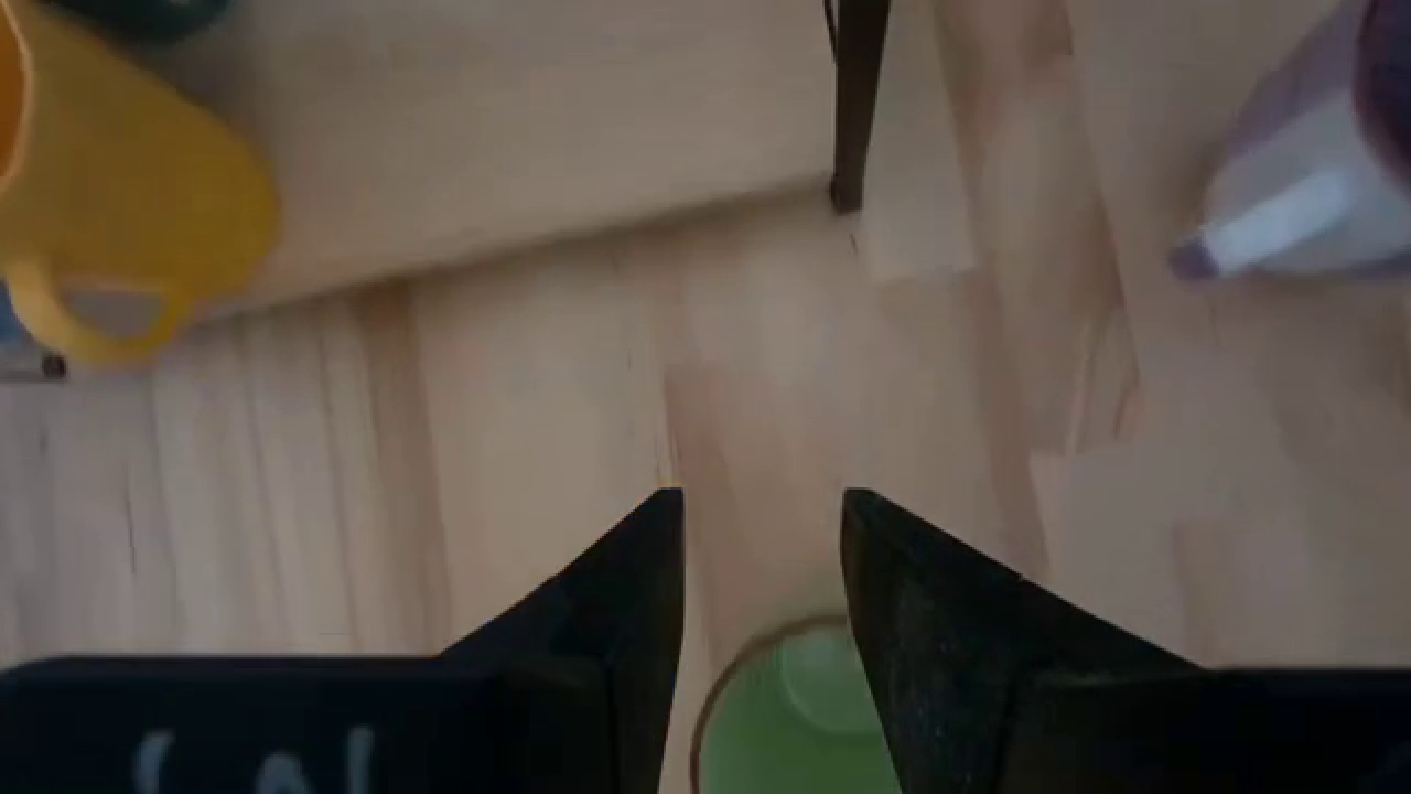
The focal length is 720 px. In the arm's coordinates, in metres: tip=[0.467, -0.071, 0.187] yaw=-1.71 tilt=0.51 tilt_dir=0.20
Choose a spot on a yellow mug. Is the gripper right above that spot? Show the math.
Yellow mug: at (139, 212)
Going straight down, the gripper lands at: (822, 508)
Offset right in the picture ~ -0.211 m
Offset up in the picture ~ 0.097 m
Picture right, in the arm's axes = (cos(yaw), sin(yaw)) = (cos(-1.71), sin(-1.71)) = (-0.139, -0.990)
Picture up, in the arm's axes = (-sin(yaw), cos(yaw)) = (0.990, -0.139)
Move = offset right * picture right + offset up * picture up = -0.211 * (-0.139, -0.990) + 0.097 * (0.990, -0.139) = (0.125, 0.195) m
Goal = tip + move = (0.467, -0.071) + (0.125, 0.195) = (0.592, 0.124) m
Length of the move = sqrt(0.125**2 + 0.195**2) = 0.232 m
Lined up (within 0.02 m)? 0.232 >= 0.02, so no
